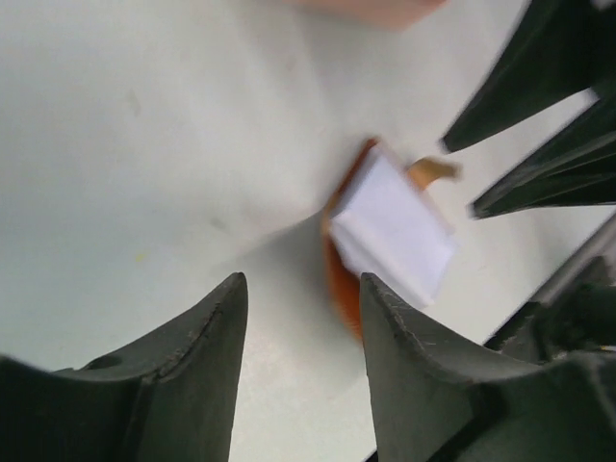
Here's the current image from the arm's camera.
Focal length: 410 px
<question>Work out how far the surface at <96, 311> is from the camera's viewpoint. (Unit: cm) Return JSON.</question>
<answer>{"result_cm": 17.8}</answer>
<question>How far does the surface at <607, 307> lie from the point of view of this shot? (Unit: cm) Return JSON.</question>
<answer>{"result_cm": 41.2}</answer>
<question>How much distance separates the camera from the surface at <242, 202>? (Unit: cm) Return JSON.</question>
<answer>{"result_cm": 22.6}</answer>
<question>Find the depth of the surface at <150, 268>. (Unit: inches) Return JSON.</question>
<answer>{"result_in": 7.6}</answer>
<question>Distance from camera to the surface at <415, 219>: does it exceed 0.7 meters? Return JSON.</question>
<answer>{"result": false}</answer>
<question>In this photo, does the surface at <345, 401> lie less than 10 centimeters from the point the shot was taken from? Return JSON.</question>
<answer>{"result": false}</answer>
